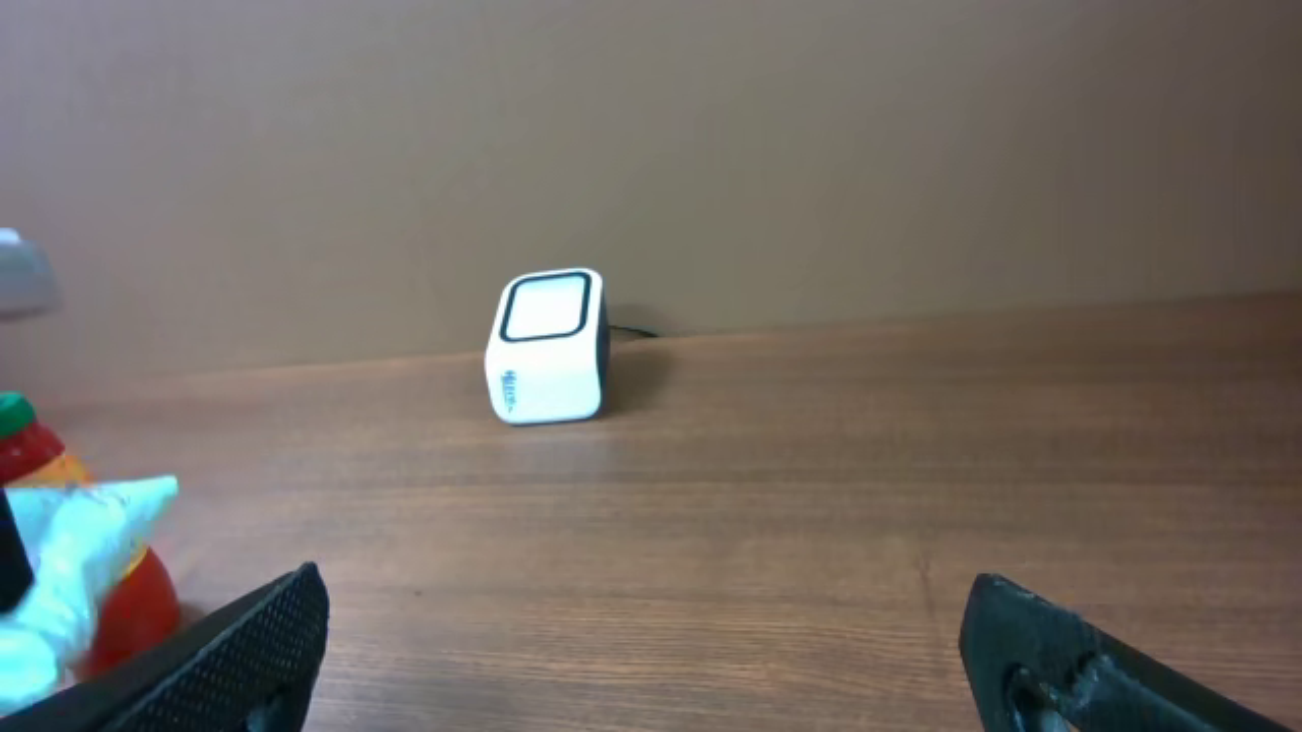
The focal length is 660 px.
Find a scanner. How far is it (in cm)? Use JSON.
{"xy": [550, 346], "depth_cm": 50.4}
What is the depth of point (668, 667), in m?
0.302
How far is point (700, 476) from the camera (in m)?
0.432
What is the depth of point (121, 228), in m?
0.676
